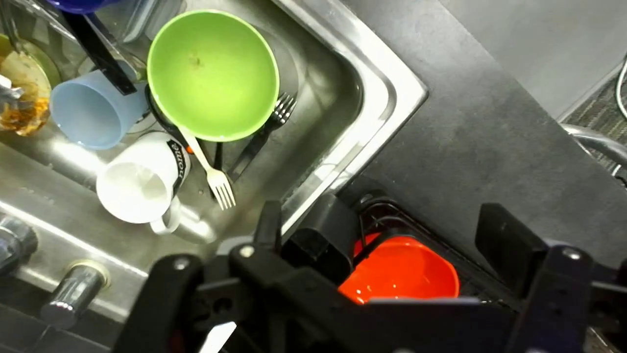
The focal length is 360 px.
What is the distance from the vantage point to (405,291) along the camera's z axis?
41.1 cm

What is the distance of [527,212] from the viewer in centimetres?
44.1

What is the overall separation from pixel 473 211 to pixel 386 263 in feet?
0.432

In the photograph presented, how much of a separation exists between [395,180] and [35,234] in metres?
0.430

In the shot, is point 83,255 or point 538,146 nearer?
point 538,146

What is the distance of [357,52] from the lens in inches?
13.49

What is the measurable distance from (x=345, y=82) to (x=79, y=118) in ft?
1.103

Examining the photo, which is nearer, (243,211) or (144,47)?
(144,47)

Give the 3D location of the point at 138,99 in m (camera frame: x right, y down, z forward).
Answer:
(-0.227, -0.100, 0.467)

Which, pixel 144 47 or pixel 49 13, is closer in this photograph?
pixel 49 13

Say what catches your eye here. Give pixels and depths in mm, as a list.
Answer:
- light blue cup [93,110]: 451 mm
- steel sink [399,86]: 360 mm
- green bowl [212,76]: 445 mm
- white mug [139,181]: 443 mm
- pale fork [216,179]: 539 mm

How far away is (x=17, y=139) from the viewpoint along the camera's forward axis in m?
0.475

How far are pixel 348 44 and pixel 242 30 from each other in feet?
0.400

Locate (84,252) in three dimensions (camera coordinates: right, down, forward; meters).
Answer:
(-0.282, 0.094, 0.442)

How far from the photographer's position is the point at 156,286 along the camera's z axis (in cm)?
9.6

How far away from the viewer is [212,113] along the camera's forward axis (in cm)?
45.1

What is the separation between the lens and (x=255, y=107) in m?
0.438

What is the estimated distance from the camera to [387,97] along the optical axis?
0.364 meters
